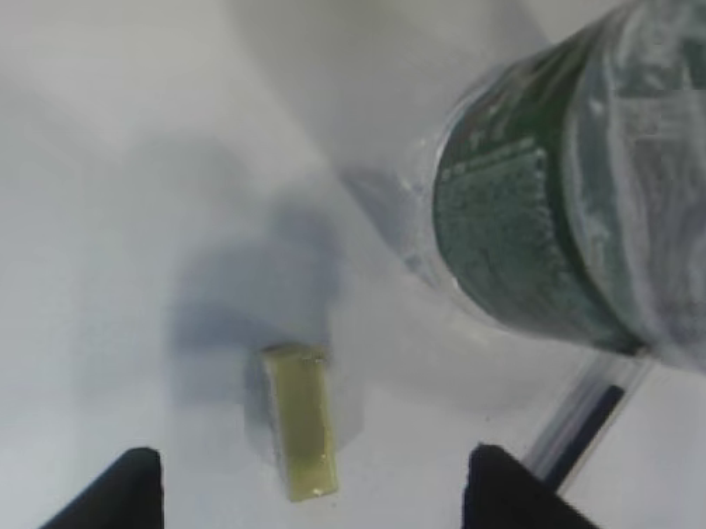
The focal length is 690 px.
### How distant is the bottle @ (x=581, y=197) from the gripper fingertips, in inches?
2.6 inches

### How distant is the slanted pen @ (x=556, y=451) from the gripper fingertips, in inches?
3.4 inches

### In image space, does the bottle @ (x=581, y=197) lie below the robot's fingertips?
no

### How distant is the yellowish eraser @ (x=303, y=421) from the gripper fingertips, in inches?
1.2 inches

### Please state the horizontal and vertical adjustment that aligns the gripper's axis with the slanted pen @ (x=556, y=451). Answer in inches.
2.5 inches to the right and 0.9 inches down

